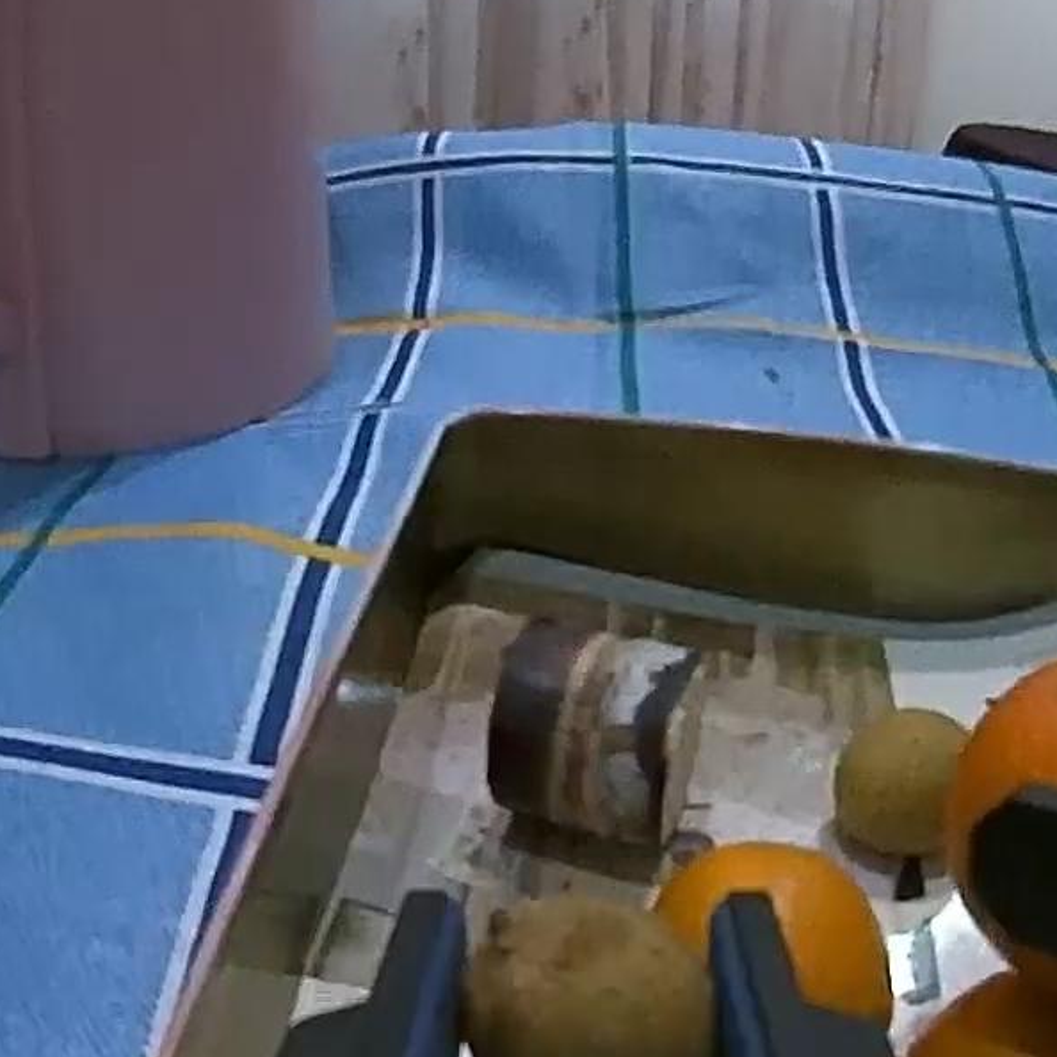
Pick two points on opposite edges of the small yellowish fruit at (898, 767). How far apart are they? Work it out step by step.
Physical size ≈ 2.8 cm
Opposite edges: (877, 865), (911, 709)
Size in the image = √((911 - 877)² + (865 - 709)²) = 160 px
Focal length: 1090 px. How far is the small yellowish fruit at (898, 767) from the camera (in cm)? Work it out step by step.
Depth = focal length × physical size / size in the image = 1090 × 2.8 / 160 = 19.1 cm
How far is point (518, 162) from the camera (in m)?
0.397
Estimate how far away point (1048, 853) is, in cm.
10.4
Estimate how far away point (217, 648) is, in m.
0.223
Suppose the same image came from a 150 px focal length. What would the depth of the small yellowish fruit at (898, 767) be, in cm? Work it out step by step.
Depth = focal length × physical size / size in the image = 150 × 2.8 / 160 = 2.6 cm
